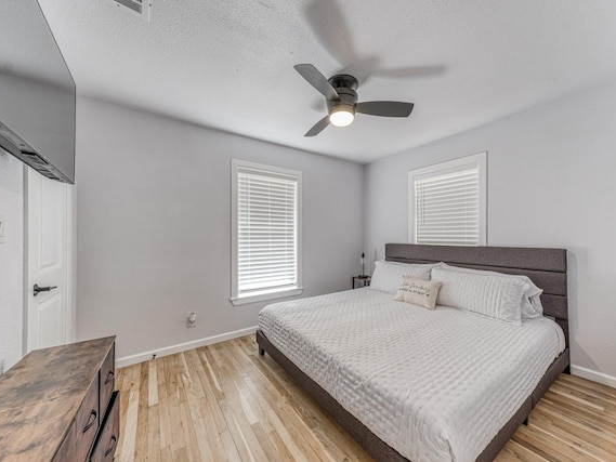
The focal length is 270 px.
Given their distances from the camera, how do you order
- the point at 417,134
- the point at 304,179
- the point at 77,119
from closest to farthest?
1. the point at 77,119
2. the point at 417,134
3. the point at 304,179

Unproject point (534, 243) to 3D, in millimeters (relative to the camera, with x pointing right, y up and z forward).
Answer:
(2183, -125, 2505)

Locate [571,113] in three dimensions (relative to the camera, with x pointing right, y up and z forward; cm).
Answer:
(232, 104, 227)

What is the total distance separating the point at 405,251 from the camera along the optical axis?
361cm

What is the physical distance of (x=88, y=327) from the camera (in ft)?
8.03

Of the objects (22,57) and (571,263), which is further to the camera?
(571,263)

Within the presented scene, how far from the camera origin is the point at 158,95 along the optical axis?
7.91 ft

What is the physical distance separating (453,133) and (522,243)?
56.5 inches

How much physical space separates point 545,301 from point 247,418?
2679 mm

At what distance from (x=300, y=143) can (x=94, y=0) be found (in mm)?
2253

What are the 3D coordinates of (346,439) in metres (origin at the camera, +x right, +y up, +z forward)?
(0.25, -1.29, 1.66)

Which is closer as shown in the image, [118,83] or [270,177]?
[118,83]

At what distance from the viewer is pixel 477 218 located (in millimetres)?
2941

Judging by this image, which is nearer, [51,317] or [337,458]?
[337,458]

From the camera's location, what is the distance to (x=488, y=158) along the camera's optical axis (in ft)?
9.30

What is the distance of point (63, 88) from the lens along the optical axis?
1524 millimetres

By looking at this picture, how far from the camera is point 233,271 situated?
10.5 ft

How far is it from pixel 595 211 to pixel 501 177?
31.4 inches

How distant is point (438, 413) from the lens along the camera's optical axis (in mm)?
1161

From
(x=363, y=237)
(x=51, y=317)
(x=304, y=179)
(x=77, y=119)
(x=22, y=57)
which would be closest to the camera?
(x=22, y=57)

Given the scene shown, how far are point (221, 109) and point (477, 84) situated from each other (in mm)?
2253

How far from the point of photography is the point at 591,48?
5.54 feet

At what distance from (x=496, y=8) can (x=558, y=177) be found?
1.71 metres
